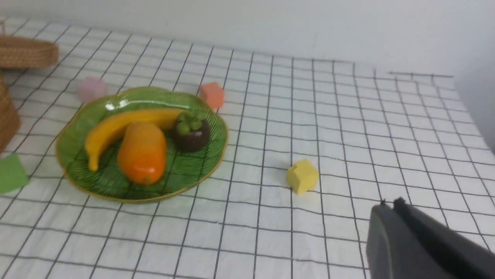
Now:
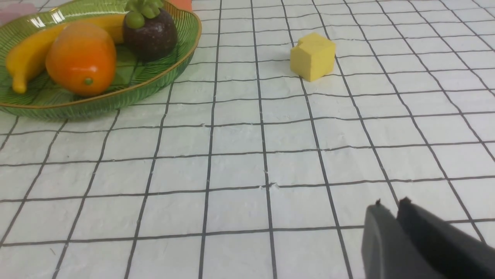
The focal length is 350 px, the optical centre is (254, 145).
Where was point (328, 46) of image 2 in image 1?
[313, 174]
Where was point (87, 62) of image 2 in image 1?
[148, 164]
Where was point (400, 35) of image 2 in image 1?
[371, 160]
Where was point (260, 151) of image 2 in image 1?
[253, 253]
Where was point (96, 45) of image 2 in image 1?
[153, 151]
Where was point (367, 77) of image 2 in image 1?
[338, 199]
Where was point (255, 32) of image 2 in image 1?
[266, 135]
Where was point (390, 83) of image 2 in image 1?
[352, 207]
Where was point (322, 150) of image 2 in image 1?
[294, 260]
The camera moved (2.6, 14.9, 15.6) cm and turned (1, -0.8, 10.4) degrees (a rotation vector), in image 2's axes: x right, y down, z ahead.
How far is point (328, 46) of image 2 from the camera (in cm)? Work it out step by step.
In image 1: (313, 174)
Lens distortion: small
Corrected for the turn = (313, 174) rotated by (-1, 0.8, -10.4) degrees = (323, 169)
Disparity in y = 169 - 46 = 123 px
Pixels from centre = 169 - 145 = 24 px
Depth = (focal length · move down - pixels from centre · move ahead) / disparity = (350 · 14.9 - 24 · 15.6) / 123 = (5215 - 374.4) / 123 = 4840.6 / 123 = 39.4 cm
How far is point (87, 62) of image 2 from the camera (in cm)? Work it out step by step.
In image 1: (148, 164)
Lens distortion: small
Corrected for the turn = (148, 164) rotated by (-1, 0.8, -10.4) degrees = (159, 188)
Disparity in y = 188 - 62 = 126 px
Pixels from centre = 188 - 145 = 43 px
Depth = (focal length · move down - pixels from centre · move ahead) / disparity = (350 · 14.9 - 43 · 15.6) / 126 = (5215 - 670.8) / 126 = 4544.2 / 126 = 36.1 cm
